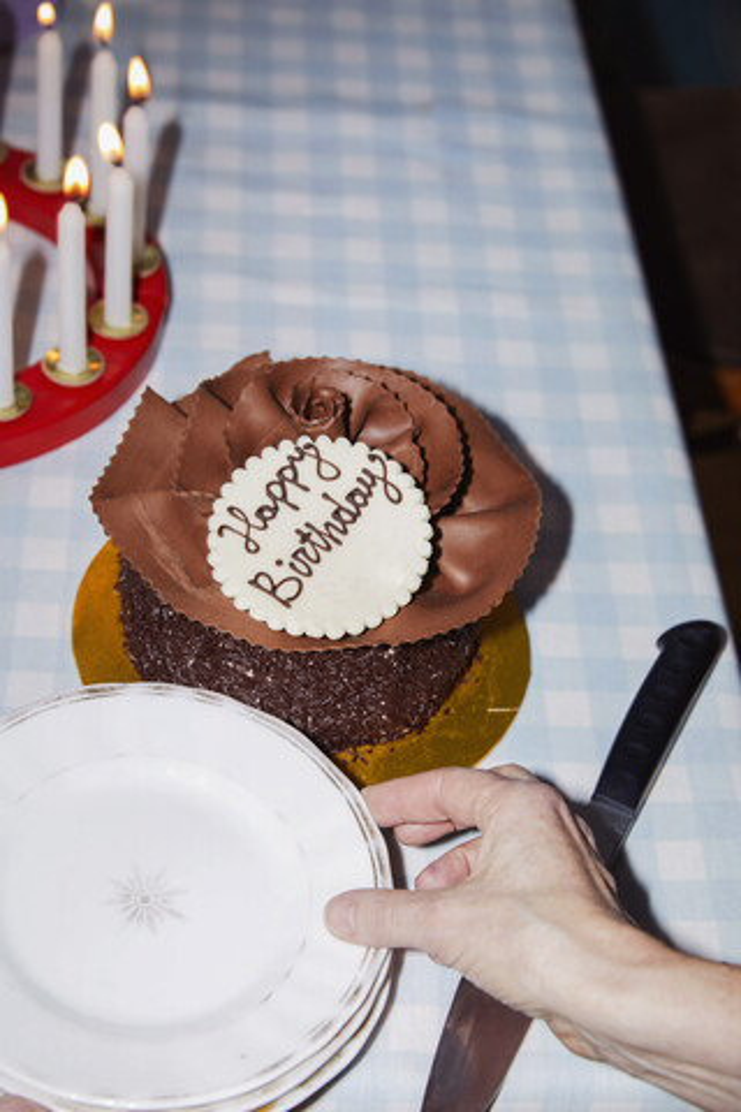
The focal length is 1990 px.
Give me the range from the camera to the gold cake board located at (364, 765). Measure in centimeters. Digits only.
93.5
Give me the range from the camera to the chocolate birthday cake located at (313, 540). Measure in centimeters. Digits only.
89.2
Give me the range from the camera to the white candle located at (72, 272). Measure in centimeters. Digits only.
100.2
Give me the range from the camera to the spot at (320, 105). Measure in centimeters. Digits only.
129.6
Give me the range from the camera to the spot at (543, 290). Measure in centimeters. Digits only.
120.8
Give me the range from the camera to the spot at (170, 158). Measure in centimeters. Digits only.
123.9
